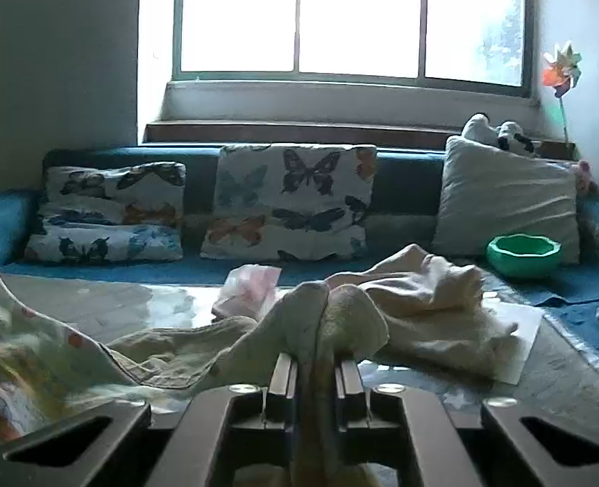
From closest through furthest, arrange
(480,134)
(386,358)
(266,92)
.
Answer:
(386,358) < (480,134) < (266,92)

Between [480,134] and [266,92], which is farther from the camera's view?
[266,92]

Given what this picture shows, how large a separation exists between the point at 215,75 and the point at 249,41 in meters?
0.268

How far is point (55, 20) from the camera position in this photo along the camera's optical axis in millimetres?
1942

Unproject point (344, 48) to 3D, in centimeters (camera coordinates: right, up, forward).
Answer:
(24.6, 108.4, 272.2)

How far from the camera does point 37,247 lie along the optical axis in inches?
66.84

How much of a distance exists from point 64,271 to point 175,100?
1.308 m

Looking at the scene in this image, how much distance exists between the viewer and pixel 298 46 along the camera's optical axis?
2718 mm

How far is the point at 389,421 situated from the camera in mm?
92

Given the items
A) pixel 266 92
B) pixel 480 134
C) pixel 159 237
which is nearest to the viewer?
pixel 159 237

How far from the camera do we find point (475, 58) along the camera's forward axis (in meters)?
2.731

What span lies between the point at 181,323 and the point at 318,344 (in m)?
0.493

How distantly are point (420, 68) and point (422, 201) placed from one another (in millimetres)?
1097

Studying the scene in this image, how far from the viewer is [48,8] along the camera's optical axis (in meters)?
1.925

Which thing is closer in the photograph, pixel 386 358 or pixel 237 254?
pixel 386 358

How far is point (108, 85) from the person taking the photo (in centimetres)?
204.1

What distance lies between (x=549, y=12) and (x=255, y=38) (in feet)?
5.434

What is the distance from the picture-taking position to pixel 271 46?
2.718 meters

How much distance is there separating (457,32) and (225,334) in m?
2.881

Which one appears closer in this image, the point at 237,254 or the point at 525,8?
the point at 237,254

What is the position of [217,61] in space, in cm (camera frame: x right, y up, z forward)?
(-46.0, 101.1, 273.3)

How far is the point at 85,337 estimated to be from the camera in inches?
10.46

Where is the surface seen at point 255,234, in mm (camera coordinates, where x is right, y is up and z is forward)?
(-162, 33, 1884)
